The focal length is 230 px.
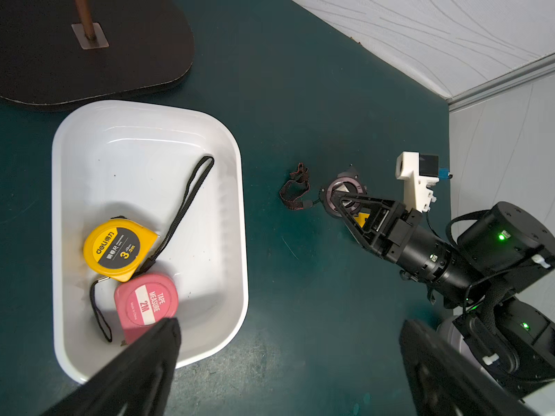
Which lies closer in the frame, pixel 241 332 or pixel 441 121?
pixel 241 332

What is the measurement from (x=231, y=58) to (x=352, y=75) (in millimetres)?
242

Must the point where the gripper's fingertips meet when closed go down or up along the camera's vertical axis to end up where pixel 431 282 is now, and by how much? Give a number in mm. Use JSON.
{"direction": "down", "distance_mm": 31}

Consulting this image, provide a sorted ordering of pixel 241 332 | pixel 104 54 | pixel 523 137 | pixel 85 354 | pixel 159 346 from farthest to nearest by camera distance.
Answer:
pixel 523 137 > pixel 241 332 > pixel 104 54 > pixel 85 354 > pixel 159 346

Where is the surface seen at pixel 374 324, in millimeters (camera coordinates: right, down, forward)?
(182, 204, 429)

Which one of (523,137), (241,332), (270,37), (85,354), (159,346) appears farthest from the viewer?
(523,137)

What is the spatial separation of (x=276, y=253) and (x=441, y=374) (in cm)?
29.1

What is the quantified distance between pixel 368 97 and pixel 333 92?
9.3 centimetres

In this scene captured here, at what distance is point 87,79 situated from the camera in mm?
254

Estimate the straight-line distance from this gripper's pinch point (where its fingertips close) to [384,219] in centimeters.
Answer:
20.6

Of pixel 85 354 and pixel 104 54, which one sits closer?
pixel 85 354

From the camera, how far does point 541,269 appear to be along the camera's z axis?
20.1cm

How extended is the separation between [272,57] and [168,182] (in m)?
0.248

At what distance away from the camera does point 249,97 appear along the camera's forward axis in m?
0.352

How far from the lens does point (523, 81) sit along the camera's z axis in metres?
0.488

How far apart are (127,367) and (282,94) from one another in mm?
377

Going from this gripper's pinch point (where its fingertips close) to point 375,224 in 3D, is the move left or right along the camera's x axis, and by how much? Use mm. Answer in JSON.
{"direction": "right", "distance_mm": 109}

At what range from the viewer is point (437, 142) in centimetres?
56.2

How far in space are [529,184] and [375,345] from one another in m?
0.466

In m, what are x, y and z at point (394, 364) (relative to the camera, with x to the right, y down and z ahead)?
(0.227, 0.282, 0.444)

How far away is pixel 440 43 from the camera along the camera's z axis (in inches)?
17.61

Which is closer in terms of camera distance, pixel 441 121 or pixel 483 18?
pixel 483 18

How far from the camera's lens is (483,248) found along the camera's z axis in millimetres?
228

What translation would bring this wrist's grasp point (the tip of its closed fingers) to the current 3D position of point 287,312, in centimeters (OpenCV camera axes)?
(1.0, 10.0, 26.1)

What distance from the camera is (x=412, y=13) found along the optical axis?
15.78 inches

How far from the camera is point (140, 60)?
0.275 metres

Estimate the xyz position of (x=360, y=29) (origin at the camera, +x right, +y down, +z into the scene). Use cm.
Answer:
(16.3, -32.6, 43.7)
